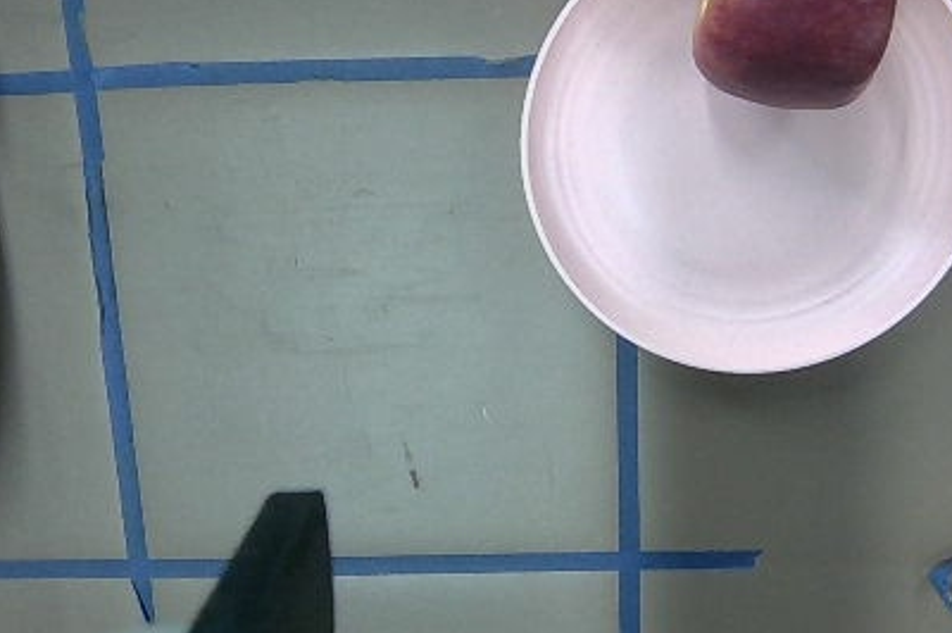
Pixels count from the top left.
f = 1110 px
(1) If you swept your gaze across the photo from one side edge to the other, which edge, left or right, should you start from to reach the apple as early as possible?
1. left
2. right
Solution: 2. right
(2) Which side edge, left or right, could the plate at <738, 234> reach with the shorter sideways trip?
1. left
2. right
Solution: 2. right
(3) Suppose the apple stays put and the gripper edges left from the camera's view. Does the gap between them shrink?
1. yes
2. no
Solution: 2. no
